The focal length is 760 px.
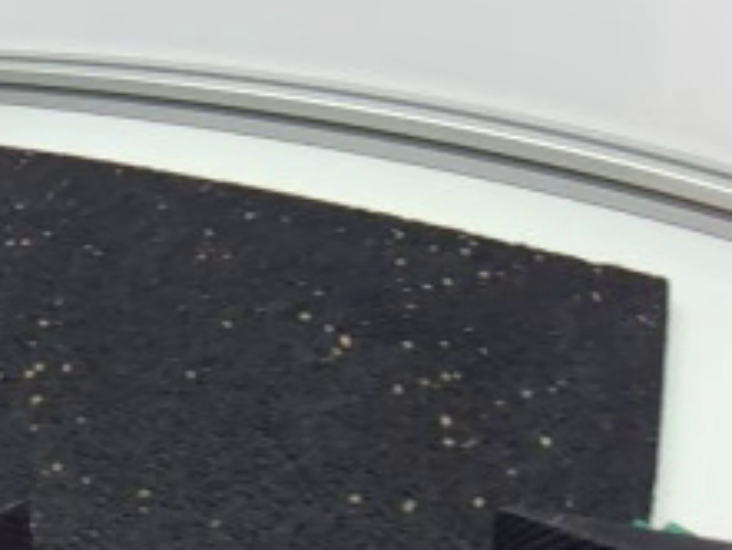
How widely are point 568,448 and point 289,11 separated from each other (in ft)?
1.255

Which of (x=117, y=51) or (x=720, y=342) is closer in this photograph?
(x=720, y=342)

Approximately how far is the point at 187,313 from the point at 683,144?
371 mm

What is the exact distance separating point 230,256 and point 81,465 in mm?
163

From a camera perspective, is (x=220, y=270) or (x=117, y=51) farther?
(x=117, y=51)

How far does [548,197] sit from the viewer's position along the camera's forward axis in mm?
527

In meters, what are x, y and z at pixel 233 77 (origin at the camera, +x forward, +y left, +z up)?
(0.580, 0.102, 0.158)

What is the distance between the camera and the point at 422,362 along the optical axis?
387mm

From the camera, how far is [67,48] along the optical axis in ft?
2.070

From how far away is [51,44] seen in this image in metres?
0.635

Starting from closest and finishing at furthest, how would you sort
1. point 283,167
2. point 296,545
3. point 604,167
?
point 296,545, point 604,167, point 283,167

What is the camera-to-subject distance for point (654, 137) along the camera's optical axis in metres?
0.521

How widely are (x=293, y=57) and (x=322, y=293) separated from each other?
24.0 cm

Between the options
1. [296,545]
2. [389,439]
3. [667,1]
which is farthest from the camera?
[667,1]

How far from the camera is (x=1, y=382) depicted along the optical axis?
0.368 metres

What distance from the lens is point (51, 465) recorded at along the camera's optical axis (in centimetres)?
33.0

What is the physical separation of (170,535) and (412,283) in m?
0.199

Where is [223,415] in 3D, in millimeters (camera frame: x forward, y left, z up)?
(358, 69, -69)

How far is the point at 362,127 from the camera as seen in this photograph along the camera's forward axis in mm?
556

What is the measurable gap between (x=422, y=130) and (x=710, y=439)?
29.0cm

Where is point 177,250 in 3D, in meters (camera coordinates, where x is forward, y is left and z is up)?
(0.451, 0.115, 0.016)

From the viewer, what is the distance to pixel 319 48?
566mm

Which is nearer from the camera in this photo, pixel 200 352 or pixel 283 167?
pixel 200 352
